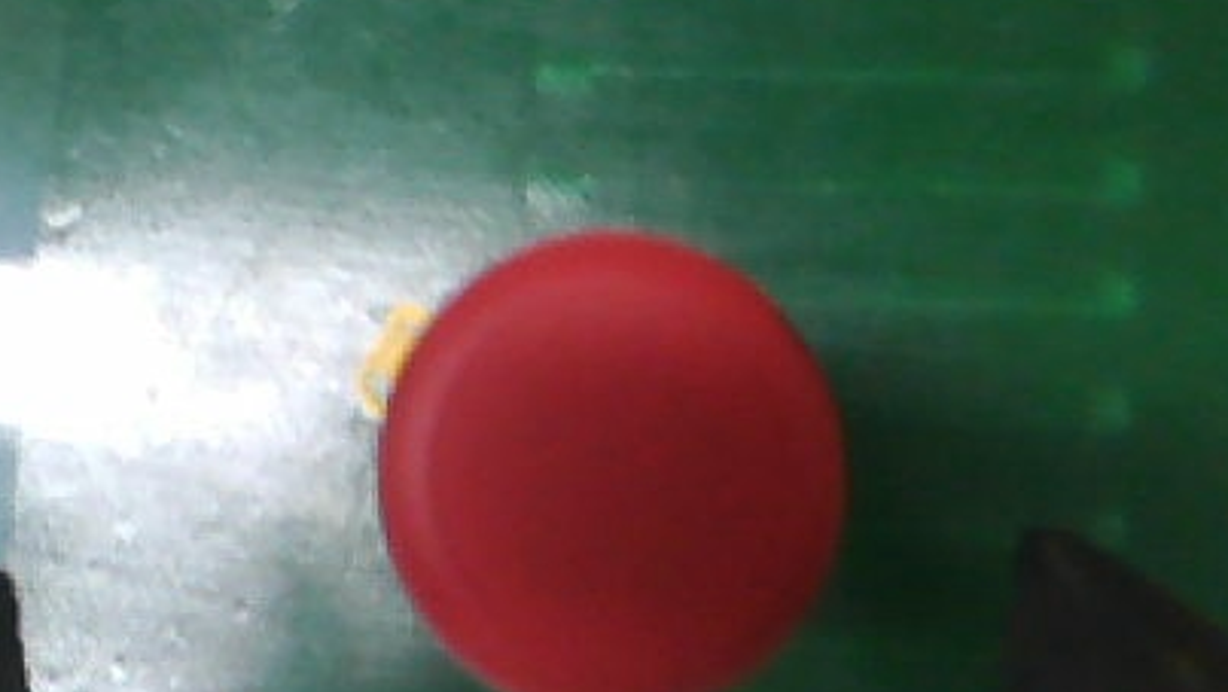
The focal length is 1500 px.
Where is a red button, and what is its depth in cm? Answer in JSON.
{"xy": [610, 474], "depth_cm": 13.5}
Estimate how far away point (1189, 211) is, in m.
0.20
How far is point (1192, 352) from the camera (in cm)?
19.6
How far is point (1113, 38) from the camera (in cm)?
20.0
